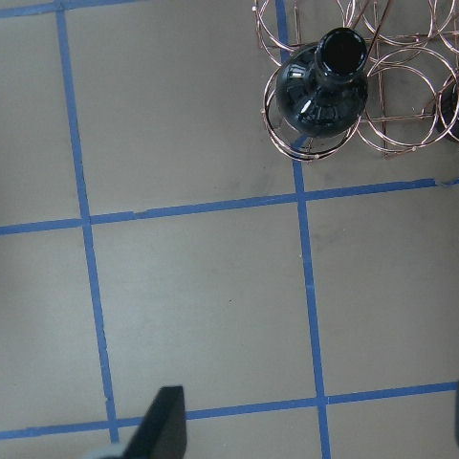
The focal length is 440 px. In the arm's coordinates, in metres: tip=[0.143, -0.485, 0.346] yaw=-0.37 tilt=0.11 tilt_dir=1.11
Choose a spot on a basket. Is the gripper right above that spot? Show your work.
Basket: pixel (396, 96)
Where the gripper would land: (292, 279)
Error right in the picture ≈ 0.119 m
Error up in the picture ≈ 0.204 m
Picture right, in the arm's axes = (cos(yaw), sin(yaw)) = (cos(-0.37), sin(-0.37)) = (0.932, -0.362)
Picture up, in the arm's axes = (-sin(yaw), cos(yaw)) = (0.362, 0.932)
Move = error right × picture right + error up × picture up = 0.119 × (0.932, -0.362) + 0.204 × (0.362, 0.932) = (0.185, 0.147) m
Target = tip + move = (0.143, -0.485) + (0.185, 0.147) = (0.328, -0.338) m
Distance to move = √(0.185² + 0.147²) = 0.236 m
Lined up (within 0.02 m)? 0.236 ≥ 0.02, so no
